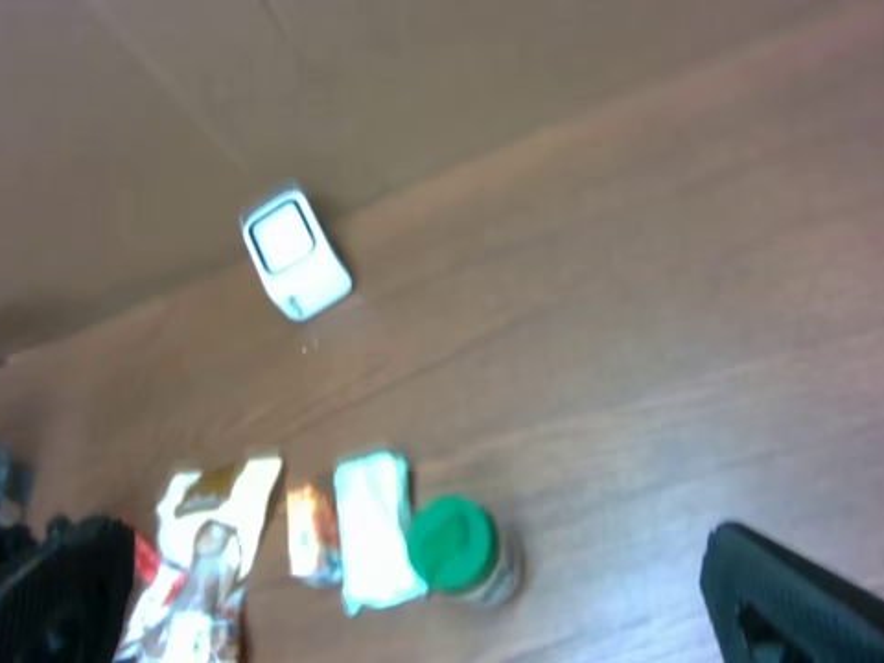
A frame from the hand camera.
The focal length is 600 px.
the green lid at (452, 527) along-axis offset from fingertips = 0.26 m
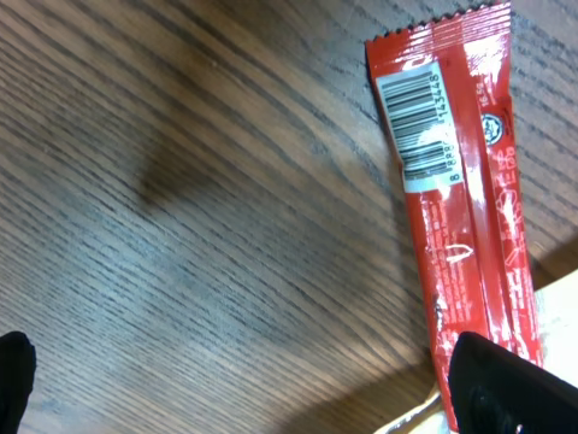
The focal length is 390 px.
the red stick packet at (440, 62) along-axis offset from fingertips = 0.04 m
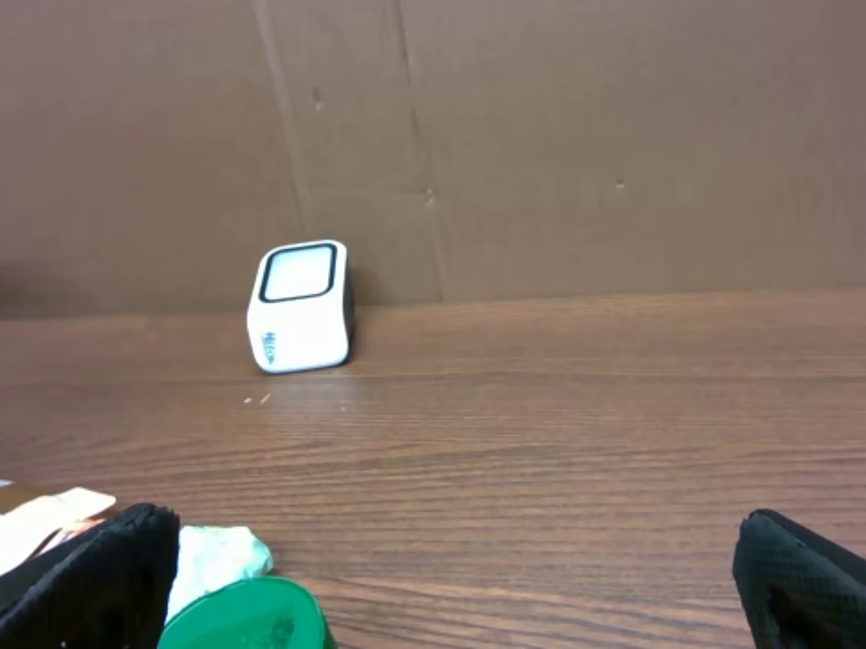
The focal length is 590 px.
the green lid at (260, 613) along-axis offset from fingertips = 0.07 m
